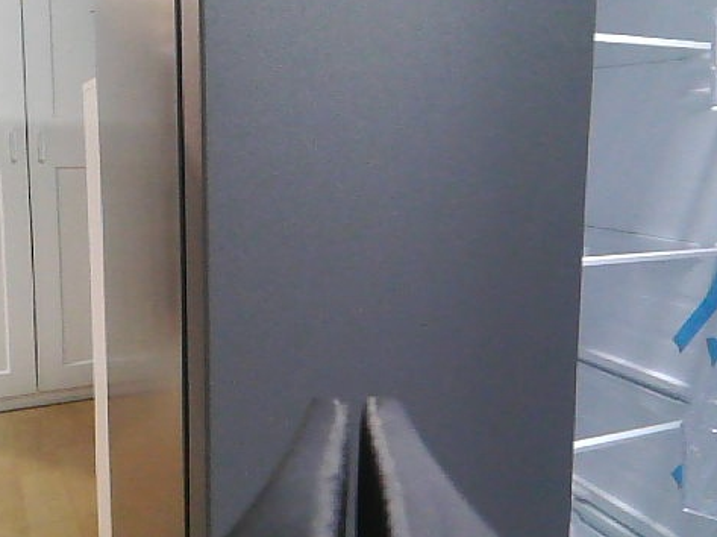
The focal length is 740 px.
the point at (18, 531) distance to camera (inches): 82.7
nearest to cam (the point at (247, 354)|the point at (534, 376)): point at (247, 354)
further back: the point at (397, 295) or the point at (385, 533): point at (397, 295)
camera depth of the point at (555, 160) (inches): 29.0
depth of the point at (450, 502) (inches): 3.0
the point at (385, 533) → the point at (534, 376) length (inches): 28.7
